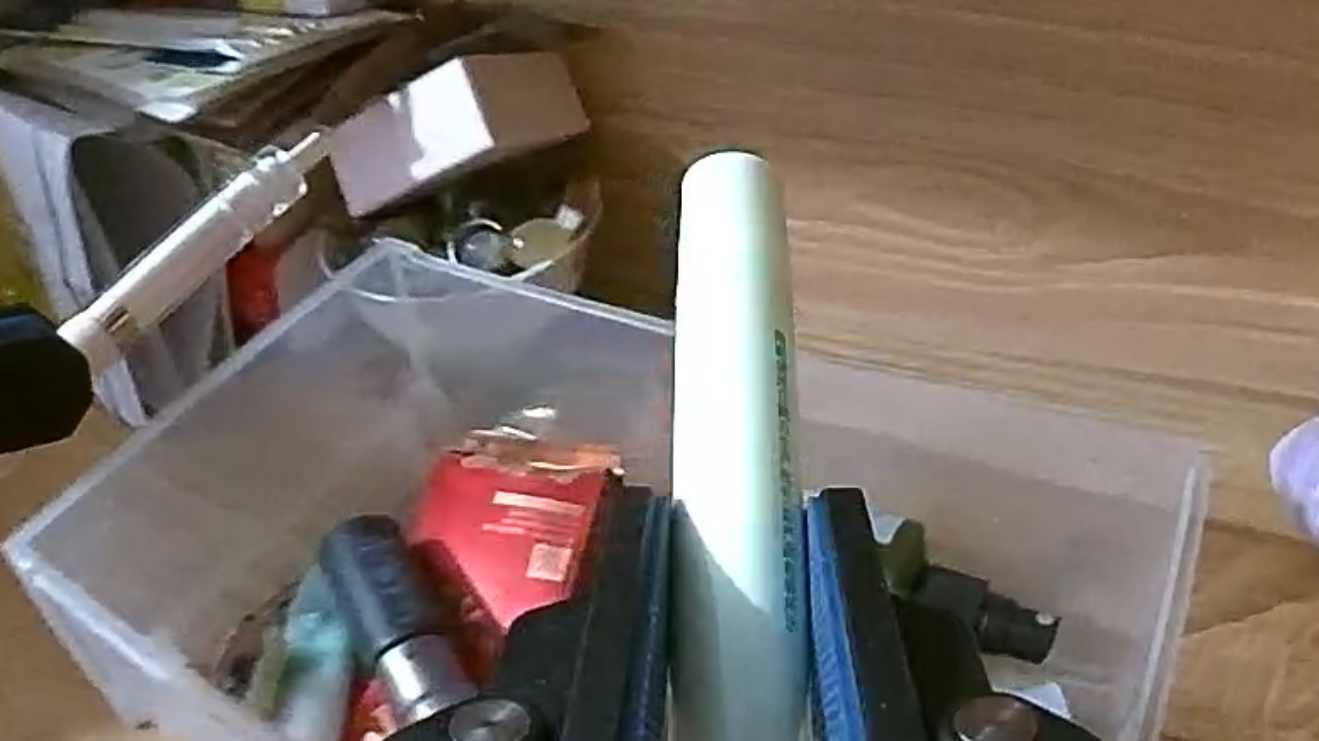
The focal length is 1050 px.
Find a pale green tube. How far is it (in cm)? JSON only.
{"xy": [738, 643], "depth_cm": 10.7}
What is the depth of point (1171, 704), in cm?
25.3
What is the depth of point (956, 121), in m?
0.355
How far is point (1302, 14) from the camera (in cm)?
28.7
